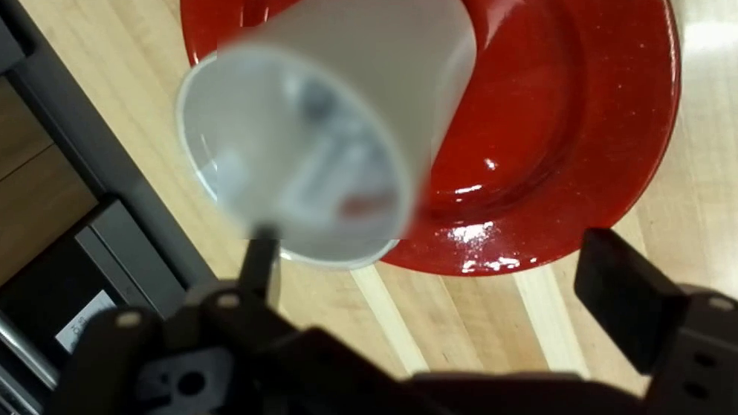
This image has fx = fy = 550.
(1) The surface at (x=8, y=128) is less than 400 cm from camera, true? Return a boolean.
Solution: true
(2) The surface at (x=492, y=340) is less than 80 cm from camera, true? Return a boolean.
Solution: true
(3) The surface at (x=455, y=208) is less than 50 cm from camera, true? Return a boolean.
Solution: true
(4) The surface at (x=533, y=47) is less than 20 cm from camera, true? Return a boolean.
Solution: false
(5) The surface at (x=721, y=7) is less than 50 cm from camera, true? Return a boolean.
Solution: true
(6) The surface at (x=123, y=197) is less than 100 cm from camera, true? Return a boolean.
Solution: false
